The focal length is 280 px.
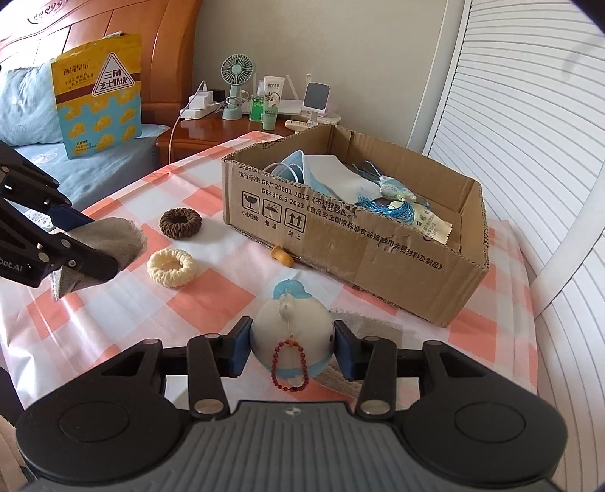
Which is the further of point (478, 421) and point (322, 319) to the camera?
point (322, 319)

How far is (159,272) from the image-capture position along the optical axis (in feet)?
0.737

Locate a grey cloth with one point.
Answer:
(375, 329)

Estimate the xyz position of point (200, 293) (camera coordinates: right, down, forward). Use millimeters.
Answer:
(-79, 29, 232)

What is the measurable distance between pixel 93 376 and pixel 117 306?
6.95 inches

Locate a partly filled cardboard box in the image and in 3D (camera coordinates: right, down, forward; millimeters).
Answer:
[359,249], at (55, -8, 227)

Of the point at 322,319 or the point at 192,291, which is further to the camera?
the point at 192,291

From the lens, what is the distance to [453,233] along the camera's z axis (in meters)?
0.327

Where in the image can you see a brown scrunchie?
[180, 224]

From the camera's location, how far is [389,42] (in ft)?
2.309

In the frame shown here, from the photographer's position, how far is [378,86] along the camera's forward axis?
0.820 metres

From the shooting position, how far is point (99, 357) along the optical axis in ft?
0.551

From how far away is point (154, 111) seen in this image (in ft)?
2.424

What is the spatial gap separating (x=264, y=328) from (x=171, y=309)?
132 millimetres

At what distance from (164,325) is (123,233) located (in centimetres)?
7.8

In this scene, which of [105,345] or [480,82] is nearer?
[105,345]

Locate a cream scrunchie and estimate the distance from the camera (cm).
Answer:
[172,267], 24.1 cm

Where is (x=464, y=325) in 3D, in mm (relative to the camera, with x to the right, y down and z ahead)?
(167, 64, 233)

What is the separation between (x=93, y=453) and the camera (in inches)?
1.33

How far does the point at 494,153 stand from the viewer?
0.488m
